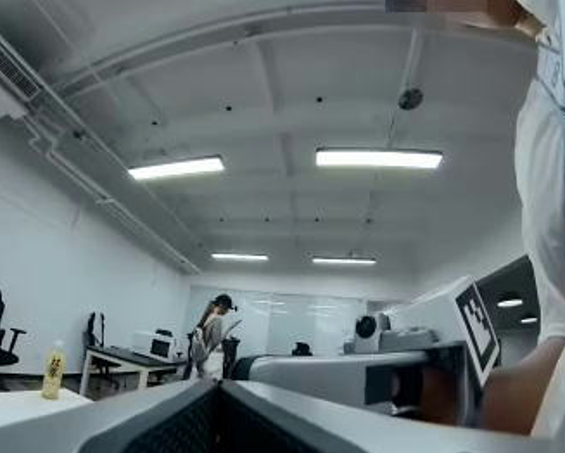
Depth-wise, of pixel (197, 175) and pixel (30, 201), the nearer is pixel (30, 201).
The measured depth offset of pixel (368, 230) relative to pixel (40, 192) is 11.0 feet.
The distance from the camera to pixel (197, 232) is 19.8 feet.
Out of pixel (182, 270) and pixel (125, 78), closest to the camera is pixel (125, 78).
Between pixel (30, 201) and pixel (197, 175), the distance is 8.6 feet.
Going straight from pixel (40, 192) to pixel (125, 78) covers 6.1 feet.
